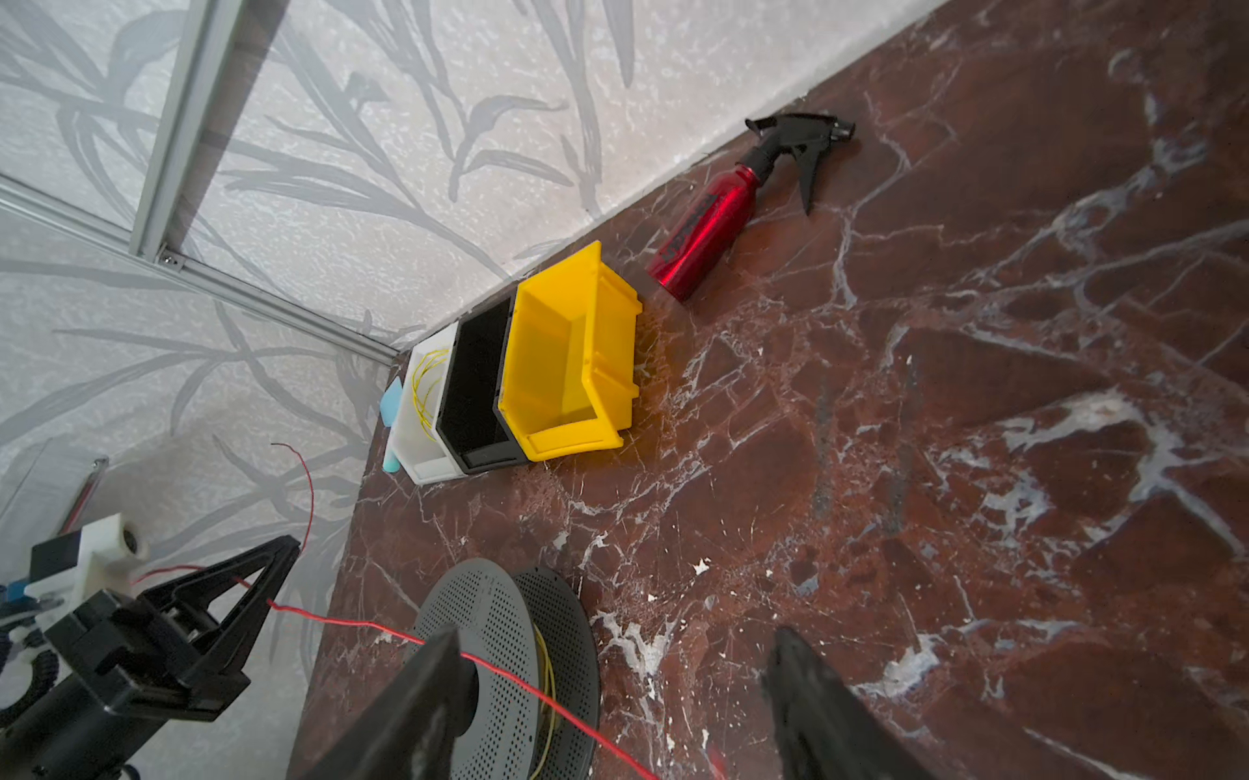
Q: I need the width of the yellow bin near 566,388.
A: Maybe 13.3 cm.
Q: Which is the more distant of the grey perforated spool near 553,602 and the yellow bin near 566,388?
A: Probably the yellow bin.
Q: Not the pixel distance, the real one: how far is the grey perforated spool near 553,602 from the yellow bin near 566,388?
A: roughly 20.8 cm
